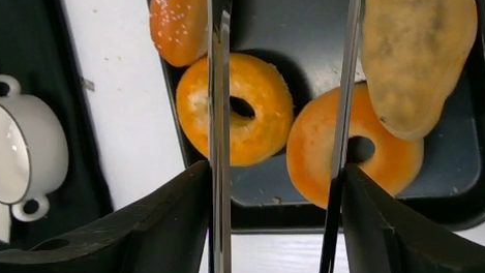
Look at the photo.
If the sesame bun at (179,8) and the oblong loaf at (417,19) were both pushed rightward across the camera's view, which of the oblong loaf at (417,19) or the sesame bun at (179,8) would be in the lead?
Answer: the oblong loaf
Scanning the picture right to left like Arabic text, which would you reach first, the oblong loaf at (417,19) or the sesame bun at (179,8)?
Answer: the oblong loaf
